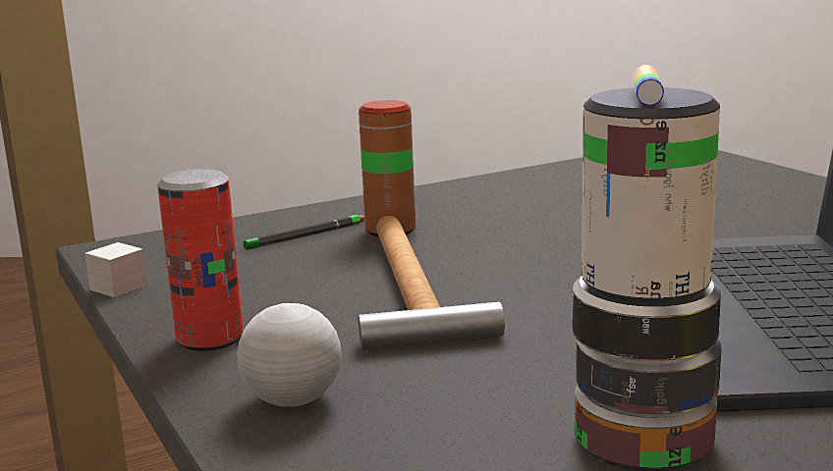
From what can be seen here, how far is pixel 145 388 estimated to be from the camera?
740mm

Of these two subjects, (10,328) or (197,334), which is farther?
(10,328)

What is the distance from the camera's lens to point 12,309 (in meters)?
3.47

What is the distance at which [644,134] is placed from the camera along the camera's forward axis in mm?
541

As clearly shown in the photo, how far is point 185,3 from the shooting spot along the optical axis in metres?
3.58

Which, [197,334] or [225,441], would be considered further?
[197,334]

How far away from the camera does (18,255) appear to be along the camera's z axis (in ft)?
13.16

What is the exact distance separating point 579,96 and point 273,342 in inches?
114.03

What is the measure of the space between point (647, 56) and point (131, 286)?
2709 mm

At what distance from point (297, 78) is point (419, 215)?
2.56 meters

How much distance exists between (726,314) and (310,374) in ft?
1.10

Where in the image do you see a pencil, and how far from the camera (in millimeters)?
(302,232), 1061 millimeters

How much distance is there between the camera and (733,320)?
2.569 ft

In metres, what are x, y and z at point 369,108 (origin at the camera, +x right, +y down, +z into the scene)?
(-0.046, -0.126, 1.018)

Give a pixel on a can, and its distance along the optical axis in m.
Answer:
[648, 194], 0.550 m

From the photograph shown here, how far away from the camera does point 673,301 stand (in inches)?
22.57

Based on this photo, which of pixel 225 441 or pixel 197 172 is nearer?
pixel 225 441

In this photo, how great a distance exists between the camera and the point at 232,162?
12.245 feet

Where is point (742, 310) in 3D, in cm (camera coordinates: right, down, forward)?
(25.4, 5.9, 80.1)
